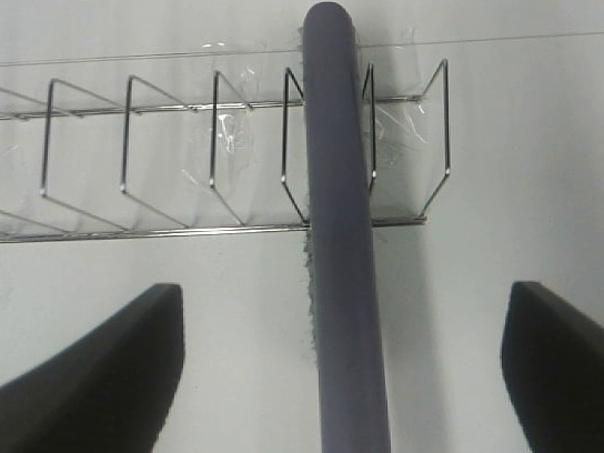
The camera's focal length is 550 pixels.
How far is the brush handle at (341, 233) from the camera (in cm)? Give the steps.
Physical span ≈ 3.0 cm
Edges: (308, 236), (371, 231)
Apparent span = √((371 - 308)² + (236 - 231)²) = 63 px
Distance from the camera = focal length × physical span / apparent span = 550 × 3.0 / 63 = 26.2 cm
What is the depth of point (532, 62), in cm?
36.8
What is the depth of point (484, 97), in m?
0.366
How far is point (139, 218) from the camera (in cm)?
35.5
